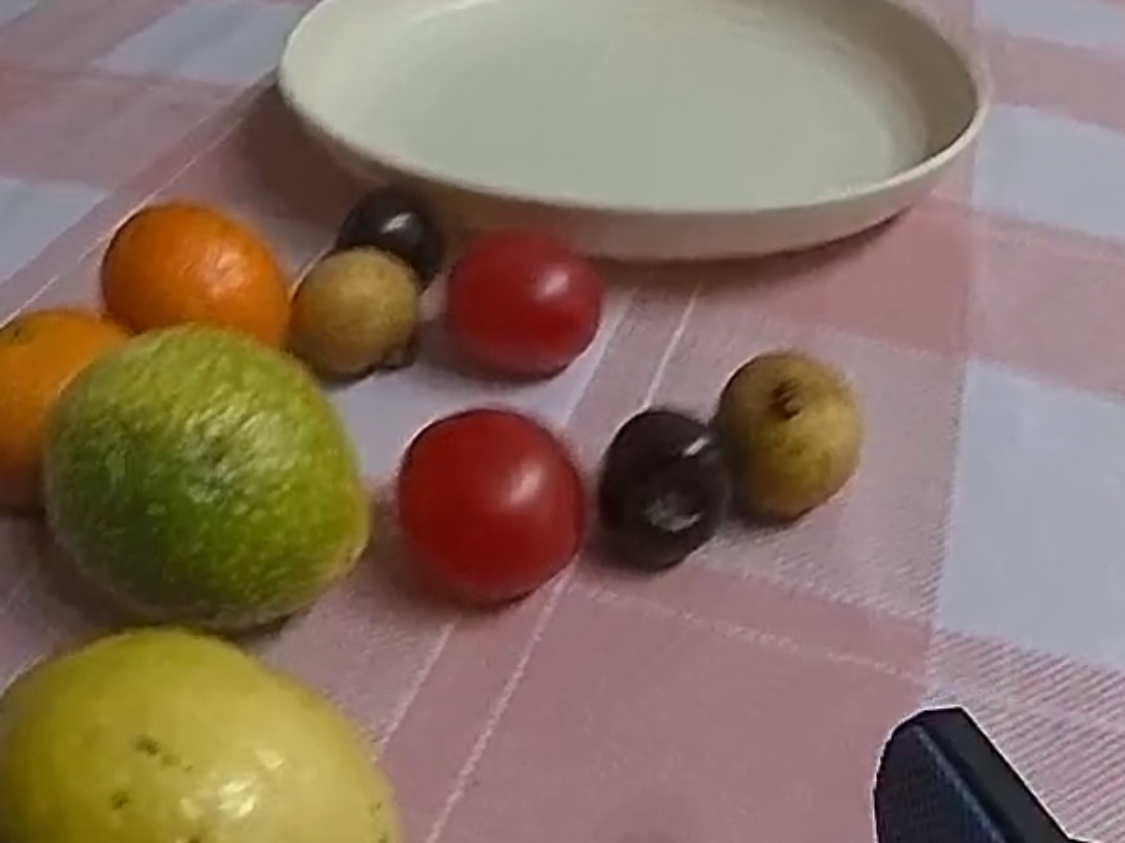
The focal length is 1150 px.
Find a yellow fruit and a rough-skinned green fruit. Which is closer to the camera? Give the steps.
Yellow fruit: at (191, 830), depth ≈ 11.0 cm
Rough-skinned green fruit: at (206, 471), depth ≈ 15.8 cm
Depths: 11.0 < 15.8
Closer: yellow fruit
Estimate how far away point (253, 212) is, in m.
0.299
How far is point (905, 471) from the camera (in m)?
0.205
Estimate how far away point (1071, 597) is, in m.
0.177
